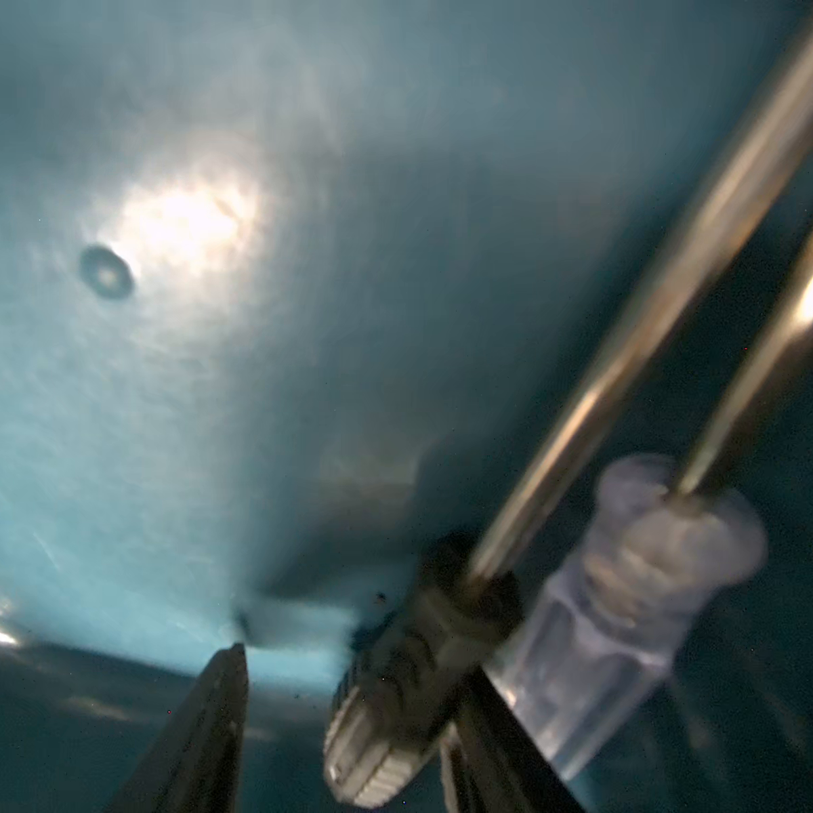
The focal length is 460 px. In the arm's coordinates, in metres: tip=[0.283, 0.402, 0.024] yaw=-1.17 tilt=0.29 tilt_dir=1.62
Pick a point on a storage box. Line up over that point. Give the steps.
Storage box: at (49, 365)
Spot straight below the gripper: (348, 672)
Offset right in the picture ≈ -0.042 m
Offset up in the picture ≈ 0.062 m
Picture right, in the arm's axes = (cos(yaw), sin(yaw)) = (cos(-1.17), sin(-1.17)) = (0.390, -0.921)
Picture up, in the arm's axes = (-sin(yaw), cos(yaw)) = (0.921, 0.390)
Move = offset right * picture right + offset up * picture up = -0.042 * (0.390, -0.921) + 0.062 * (0.921, 0.390) = (0.041, 0.063) m
Target = tip + move = (0.283, 0.402) + (0.041, 0.063) = (0.324, 0.465) m
Length of the move = sqrt(0.041^2 + 0.063^2) = 0.075 m
Lined up before moving (within 0.02 m)? 0.075 >= 0.02, so no
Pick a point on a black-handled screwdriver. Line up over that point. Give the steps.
Black-handled screwdriver: at (397, 694)
Spot straight below the gripper: (348, 672)
Offset right in the picture ≈ 0.012 m
Offset up in the picture ≈ 0.010 m (measured in the arm's xy plane; from this camera angle, the point appears below the landing spot)
Picture right, in the arm's axes = (cos(yaw), sin(yaw)) = (cos(-1.17), sin(-1.17)) = (0.390, -0.921)
Picture up, in the arm's axes = (-sin(yaw), cos(yaw)) = (0.921, 0.390)
Move = offset right * picture right + offset up * picture up = 0.012 * (0.390, -0.921) + 0.010 * (0.921, 0.390) = (0.014, -0.007) m
Target = tip + move = (0.283, 0.402) + (0.014, -0.007) = (0.297, 0.395) m
Length of the move = sqrt(0.014^2 + (-0.007)^2) = 0.016 m
Lined up before moving (within 0.02 m)? 0.016 < 0.02, so yes
